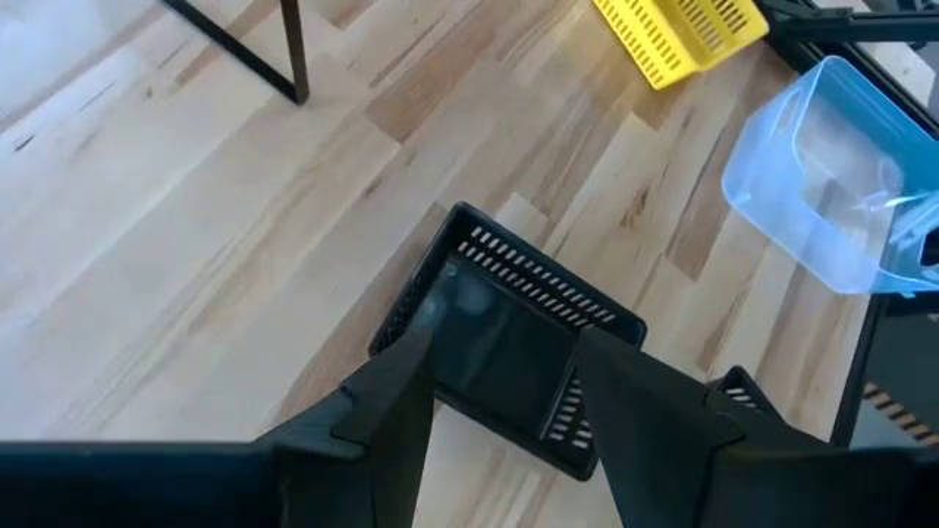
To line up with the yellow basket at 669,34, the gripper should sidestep right.
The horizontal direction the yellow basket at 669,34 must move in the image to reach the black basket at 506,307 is left.
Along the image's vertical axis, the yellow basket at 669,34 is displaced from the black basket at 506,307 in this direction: up.
